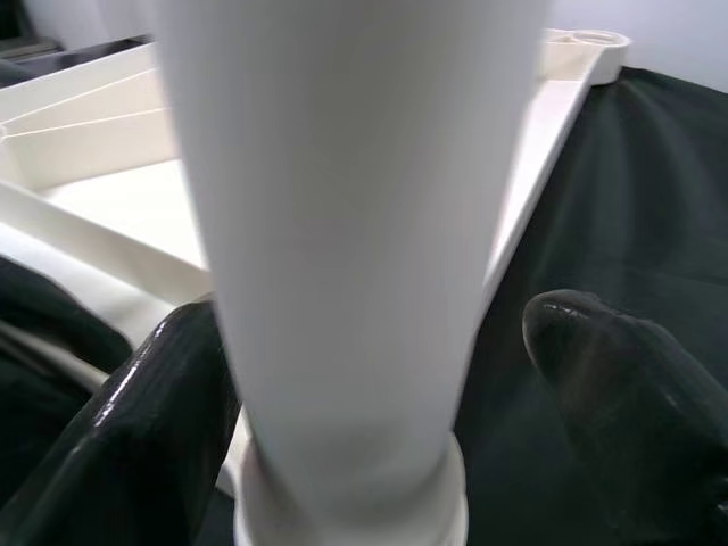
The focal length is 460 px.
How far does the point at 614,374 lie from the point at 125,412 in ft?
0.23

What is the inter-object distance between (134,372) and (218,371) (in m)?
0.01

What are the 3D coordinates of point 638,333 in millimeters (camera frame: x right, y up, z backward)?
(43, -10, -71)

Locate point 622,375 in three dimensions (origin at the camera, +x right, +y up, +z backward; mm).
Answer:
(39, -16, -69)

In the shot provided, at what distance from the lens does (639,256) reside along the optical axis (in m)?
0.27

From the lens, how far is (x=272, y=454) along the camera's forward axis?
7.0 centimetres

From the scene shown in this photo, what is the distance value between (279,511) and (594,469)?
0.165 ft

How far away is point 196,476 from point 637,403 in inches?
2.48

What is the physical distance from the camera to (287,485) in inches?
2.76

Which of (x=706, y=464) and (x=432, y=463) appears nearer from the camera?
(x=706, y=464)

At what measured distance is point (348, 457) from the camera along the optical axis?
0.211 feet

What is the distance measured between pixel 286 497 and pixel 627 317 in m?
0.06

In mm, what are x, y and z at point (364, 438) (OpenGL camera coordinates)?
(0, -23, -62)

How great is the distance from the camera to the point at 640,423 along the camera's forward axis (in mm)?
64

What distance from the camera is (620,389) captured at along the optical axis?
2.70 inches

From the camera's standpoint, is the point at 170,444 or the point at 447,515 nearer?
the point at 170,444

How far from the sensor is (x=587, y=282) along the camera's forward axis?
24.0 cm

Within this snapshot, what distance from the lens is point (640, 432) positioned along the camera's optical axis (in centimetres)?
6.4

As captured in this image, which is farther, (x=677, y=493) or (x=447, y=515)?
(x=447, y=515)

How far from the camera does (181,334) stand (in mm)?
66
